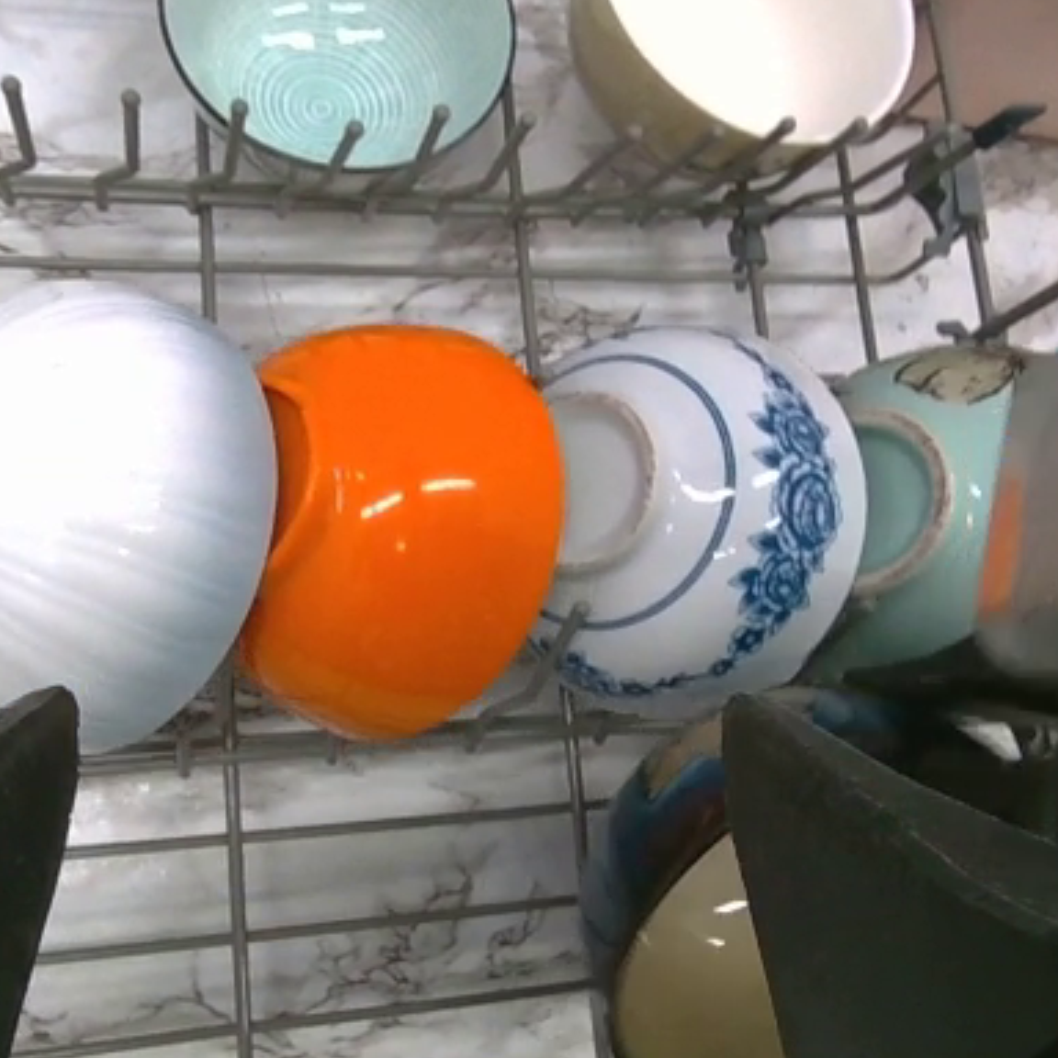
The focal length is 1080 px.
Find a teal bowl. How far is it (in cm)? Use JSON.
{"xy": [332, 17], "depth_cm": 36.7}
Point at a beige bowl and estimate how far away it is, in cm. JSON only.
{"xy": [734, 17], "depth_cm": 35.6}
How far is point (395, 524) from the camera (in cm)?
25.5
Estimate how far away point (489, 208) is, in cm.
41.9
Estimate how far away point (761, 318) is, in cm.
41.6
